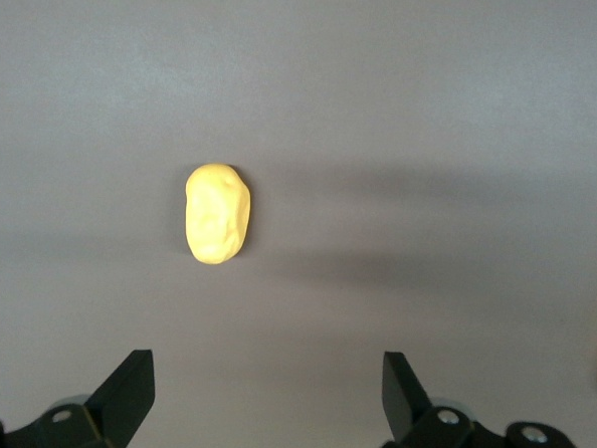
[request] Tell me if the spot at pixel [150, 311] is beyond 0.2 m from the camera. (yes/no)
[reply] Yes
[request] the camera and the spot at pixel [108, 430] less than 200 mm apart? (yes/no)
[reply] Yes
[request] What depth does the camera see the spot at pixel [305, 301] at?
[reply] The range from the camera to the spot at pixel [305, 301] is 40.8 cm.
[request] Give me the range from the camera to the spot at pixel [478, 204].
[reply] Relative to the camera, the spot at pixel [478, 204] sits at a depth of 38.4 cm.
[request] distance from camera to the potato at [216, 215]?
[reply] The depth of the potato at [216, 215] is 33.7 cm.
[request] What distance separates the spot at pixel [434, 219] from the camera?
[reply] From the viewpoint of this photo, the spot at pixel [434, 219] is 38.7 cm away.
